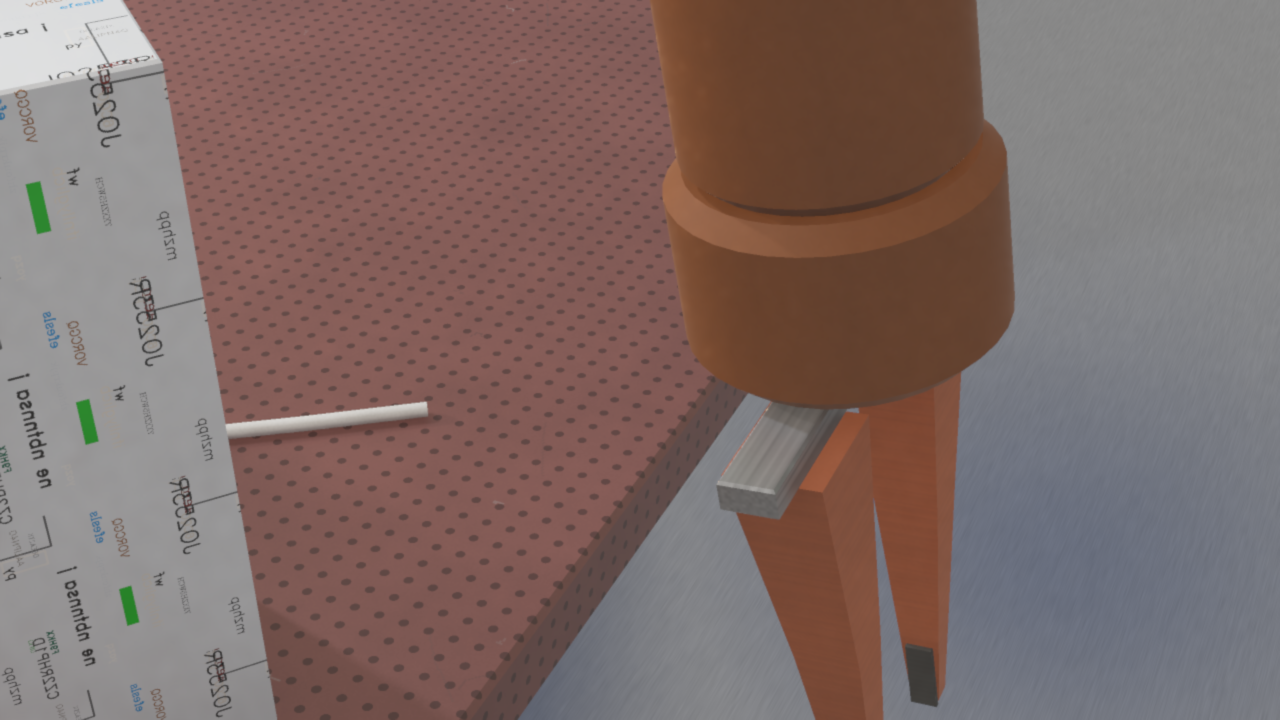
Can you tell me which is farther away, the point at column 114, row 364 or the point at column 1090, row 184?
point at column 1090, row 184

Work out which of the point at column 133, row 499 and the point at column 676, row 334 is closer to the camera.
point at column 133, row 499

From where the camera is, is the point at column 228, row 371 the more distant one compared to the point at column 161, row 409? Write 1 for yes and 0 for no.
1

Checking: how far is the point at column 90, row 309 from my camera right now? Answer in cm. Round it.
42

